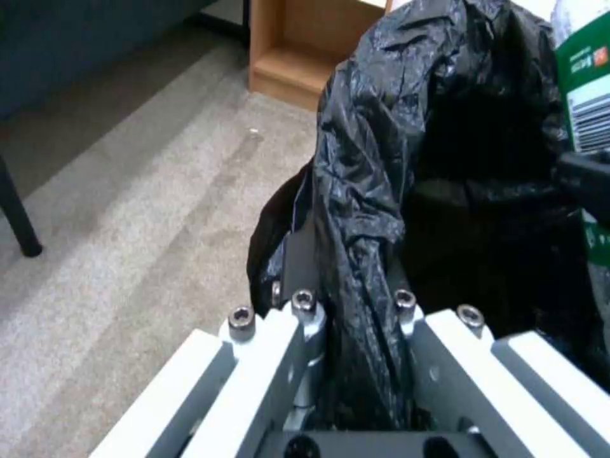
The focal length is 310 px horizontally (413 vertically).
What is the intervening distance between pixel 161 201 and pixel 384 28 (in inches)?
24.94

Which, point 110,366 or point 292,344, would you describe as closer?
point 292,344

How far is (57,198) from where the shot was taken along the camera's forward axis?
0.626 metres

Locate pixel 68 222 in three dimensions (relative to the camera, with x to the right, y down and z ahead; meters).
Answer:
(-0.458, -0.007, 0.597)

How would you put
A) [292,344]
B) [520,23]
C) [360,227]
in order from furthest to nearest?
[520,23]
[360,227]
[292,344]

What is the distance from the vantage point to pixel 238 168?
781 mm

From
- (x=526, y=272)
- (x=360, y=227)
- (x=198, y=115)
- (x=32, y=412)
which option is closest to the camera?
(x=360, y=227)

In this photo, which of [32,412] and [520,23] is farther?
[32,412]

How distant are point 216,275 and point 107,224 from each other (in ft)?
0.780

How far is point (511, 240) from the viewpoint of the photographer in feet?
0.624

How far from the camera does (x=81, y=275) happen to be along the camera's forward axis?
0.534m

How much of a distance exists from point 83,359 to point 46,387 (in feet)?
0.154

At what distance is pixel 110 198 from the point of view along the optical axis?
0.651 m

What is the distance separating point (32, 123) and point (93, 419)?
25.15 inches

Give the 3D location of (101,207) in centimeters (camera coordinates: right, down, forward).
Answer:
(-41.6, -3.1, 63.3)

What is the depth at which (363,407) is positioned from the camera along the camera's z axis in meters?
0.089

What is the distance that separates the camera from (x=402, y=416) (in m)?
0.088

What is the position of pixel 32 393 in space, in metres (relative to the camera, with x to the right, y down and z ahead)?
(-0.370, 0.170, 0.418)

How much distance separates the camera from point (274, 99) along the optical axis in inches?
40.54

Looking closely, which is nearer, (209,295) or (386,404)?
(386,404)

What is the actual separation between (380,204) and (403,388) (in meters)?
0.046

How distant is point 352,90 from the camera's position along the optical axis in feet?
0.410

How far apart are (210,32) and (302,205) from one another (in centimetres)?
135.7
